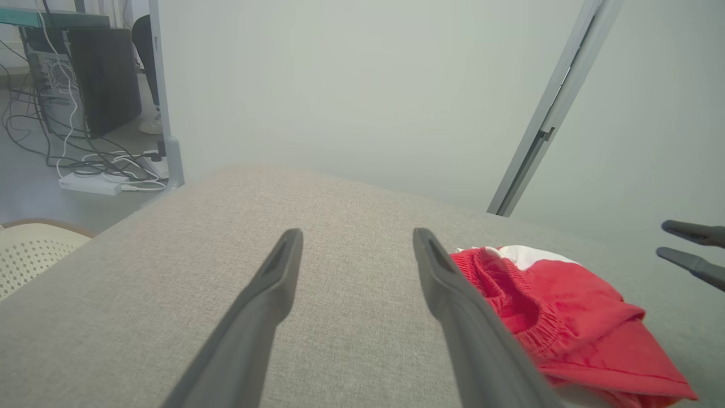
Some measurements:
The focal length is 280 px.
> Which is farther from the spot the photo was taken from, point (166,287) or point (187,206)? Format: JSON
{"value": "point (187,206)"}
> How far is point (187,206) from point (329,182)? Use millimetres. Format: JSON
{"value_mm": 215}
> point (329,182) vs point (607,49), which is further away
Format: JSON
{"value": "point (607,49)"}
